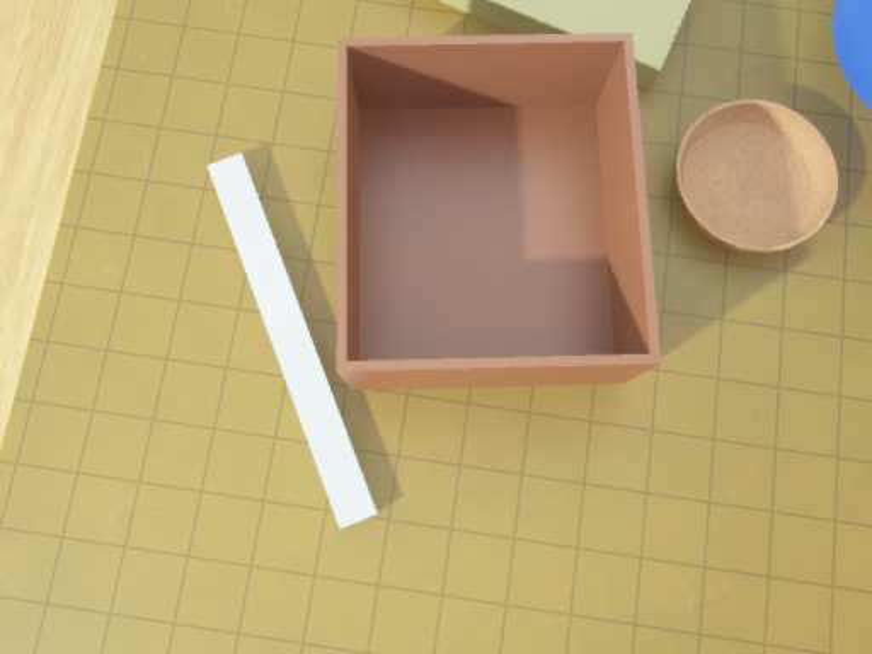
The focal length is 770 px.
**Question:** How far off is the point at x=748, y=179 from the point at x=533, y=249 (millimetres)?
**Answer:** 108

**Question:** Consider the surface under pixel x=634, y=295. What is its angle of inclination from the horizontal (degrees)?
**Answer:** 90

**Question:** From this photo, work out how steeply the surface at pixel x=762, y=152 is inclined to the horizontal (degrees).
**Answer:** 0

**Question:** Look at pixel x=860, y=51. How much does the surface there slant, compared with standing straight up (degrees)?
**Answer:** 9

